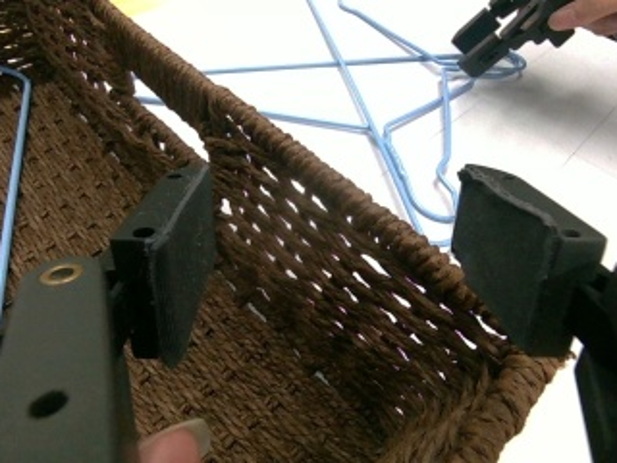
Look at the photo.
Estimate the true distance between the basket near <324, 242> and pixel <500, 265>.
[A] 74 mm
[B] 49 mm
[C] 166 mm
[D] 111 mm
A
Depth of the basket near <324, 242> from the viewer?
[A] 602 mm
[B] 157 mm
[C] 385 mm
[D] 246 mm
B
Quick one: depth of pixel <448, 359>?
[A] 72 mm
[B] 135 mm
B
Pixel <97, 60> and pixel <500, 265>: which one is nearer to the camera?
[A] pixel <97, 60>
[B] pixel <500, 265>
B
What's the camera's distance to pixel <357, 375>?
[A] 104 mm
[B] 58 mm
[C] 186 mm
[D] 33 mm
C
